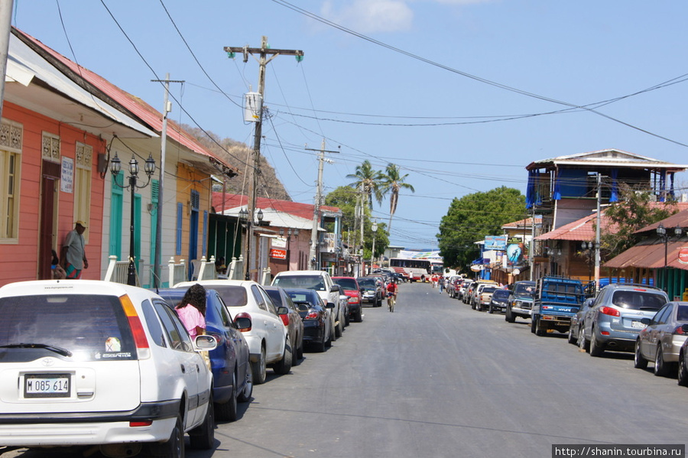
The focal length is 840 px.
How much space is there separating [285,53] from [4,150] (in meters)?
17.8

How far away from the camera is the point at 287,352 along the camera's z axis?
15.2 meters

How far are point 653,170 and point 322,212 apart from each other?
28.4m

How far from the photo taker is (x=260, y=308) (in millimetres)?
13812

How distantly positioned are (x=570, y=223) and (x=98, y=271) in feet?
157

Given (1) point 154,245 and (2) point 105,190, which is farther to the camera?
(1) point 154,245

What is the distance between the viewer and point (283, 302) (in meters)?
16.7

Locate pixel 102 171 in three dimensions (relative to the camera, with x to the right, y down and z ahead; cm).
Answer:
(-590, -140, 2044)

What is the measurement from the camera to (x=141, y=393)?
20.4ft

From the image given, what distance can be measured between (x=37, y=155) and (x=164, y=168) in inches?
432

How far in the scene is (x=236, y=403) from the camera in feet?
35.6

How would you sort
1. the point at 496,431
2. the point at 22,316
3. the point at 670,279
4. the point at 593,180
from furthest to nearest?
the point at 593,180 → the point at 670,279 → the point at 496,431 → the point at 22,316

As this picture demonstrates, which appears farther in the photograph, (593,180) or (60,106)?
(593,180)

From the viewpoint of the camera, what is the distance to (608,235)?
46.0 meters

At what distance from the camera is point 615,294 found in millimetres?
21594

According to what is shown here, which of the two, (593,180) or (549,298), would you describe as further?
(593,180)

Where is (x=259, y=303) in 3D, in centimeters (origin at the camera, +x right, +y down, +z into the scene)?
(-141, 125, 1398)

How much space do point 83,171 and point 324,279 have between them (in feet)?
28.9

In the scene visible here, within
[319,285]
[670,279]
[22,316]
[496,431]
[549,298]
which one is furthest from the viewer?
[670,279]

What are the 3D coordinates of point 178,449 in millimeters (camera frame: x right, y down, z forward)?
(-1325, 1769, 6691)

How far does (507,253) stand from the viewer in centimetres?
7638

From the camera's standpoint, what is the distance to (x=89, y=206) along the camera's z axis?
19.8 m

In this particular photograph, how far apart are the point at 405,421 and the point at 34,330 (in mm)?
5298
